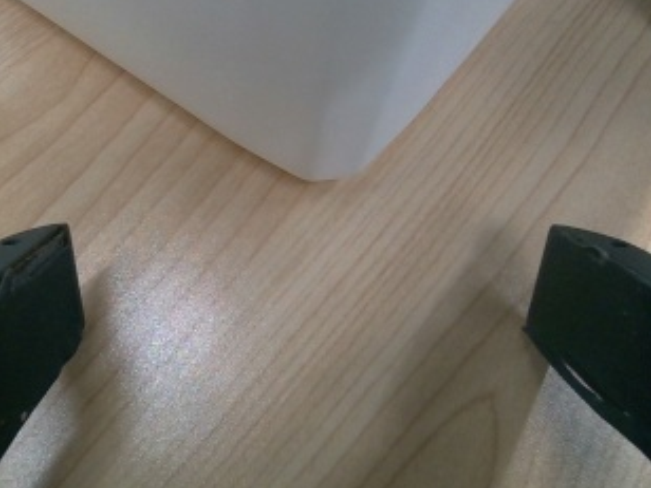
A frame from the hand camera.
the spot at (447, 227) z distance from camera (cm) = 11
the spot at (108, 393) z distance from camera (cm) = 9
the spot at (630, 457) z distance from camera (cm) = 10
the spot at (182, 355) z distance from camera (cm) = 9
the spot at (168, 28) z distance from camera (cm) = 8
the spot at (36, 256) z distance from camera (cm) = 7
